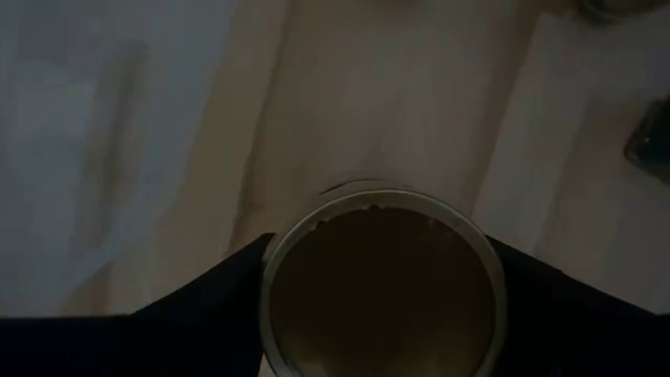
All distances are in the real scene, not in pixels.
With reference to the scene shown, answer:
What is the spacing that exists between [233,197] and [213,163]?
0.93 inches

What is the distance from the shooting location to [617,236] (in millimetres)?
220

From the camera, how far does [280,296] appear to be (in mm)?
86

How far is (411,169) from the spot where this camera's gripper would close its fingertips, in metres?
0.110

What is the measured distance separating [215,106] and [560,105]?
0.686 feet

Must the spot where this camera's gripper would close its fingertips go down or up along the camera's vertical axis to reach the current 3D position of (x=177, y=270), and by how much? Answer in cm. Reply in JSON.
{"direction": "down", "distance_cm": 3.1}

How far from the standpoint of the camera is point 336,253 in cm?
8.8

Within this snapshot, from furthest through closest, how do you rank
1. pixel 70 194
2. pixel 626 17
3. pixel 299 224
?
pixel 70 194, pixel 626 17, pixel 299 224

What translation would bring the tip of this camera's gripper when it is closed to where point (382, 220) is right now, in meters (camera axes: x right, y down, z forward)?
(0.001, -0.012, -0.022)

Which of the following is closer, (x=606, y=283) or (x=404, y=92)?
(x=404, y=92)

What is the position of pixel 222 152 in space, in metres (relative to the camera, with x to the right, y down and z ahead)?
(-0.069, -0.024, 0.204)

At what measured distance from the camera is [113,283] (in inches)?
8.40

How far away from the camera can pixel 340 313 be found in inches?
3.48

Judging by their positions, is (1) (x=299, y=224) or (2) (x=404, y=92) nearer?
(1) (x=299, y=224)

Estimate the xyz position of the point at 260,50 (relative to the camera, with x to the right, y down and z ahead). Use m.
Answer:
(-0.045, -0.082, 0.196)

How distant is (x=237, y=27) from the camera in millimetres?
194

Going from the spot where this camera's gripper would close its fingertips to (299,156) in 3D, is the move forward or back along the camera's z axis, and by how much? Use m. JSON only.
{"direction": "forward", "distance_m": 0.096}

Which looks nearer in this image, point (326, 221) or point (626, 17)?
point (326, 221)

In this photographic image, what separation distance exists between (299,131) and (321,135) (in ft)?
0.044

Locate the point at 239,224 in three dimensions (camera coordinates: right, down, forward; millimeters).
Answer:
(-61, 20, 210)

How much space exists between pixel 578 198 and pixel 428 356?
18.5 cm

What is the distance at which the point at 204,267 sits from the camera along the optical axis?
0.701 ft

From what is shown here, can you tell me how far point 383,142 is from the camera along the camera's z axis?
0.675 feet

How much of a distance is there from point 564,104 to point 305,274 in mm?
204

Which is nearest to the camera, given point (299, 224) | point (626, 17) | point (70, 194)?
point (299, 224)

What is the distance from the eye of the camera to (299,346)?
0.291ft

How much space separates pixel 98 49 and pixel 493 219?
0.258 m
